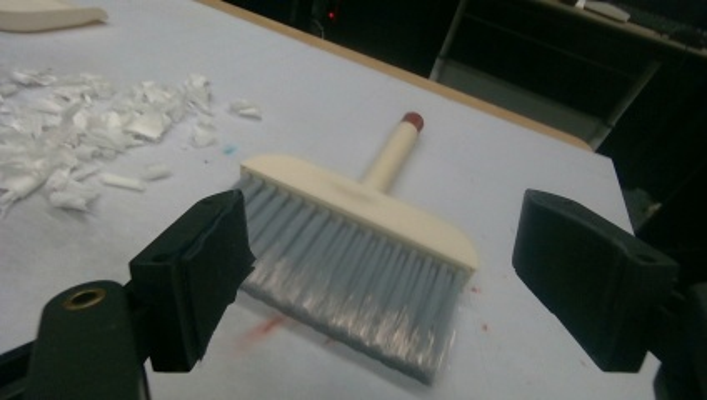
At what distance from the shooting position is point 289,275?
0.631 feet

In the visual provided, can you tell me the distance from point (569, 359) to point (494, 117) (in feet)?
1.02

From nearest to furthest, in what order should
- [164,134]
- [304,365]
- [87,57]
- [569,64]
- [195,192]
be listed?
[304,365]
[195,192]
[164,134]
[87,57]
[569,64]

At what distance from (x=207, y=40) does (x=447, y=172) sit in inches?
12.62

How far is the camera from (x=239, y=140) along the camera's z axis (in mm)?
288

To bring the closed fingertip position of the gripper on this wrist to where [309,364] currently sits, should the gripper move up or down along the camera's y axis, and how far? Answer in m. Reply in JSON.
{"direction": "down", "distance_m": 0.070}

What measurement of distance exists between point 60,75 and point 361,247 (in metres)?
0.30

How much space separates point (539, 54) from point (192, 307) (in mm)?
1709

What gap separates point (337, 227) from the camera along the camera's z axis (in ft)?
0.71

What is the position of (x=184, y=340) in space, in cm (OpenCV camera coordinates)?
(-3.0, 2.6, 6.5)

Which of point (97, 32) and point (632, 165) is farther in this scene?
point (632, 165)

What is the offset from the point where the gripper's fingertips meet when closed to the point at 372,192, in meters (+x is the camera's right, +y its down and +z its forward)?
(0.004, -0.011, 0.124)

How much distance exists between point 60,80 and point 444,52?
5.127 feet

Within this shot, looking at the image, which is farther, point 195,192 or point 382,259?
point 195,192

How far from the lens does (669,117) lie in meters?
1.34

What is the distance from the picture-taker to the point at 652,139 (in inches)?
55.00

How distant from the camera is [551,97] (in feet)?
4.99

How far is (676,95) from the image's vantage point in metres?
1.29

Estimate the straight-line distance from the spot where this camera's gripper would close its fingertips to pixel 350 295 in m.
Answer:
0.09

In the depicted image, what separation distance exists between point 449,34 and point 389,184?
4.919 feet

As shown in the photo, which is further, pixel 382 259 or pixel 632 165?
pixel 632 165

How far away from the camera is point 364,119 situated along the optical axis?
1.197ft

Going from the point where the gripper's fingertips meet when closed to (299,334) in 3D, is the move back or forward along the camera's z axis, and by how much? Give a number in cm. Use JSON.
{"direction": "forward", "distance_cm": 6.6}

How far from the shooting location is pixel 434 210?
27.8 cm

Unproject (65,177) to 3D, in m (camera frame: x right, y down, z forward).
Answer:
(-0.174, -0.013, 0.217)

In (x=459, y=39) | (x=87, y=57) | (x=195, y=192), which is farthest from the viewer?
(x=459, y=39)

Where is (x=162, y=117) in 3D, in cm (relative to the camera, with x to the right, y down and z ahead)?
(-15.2, -6.6, 28.8)
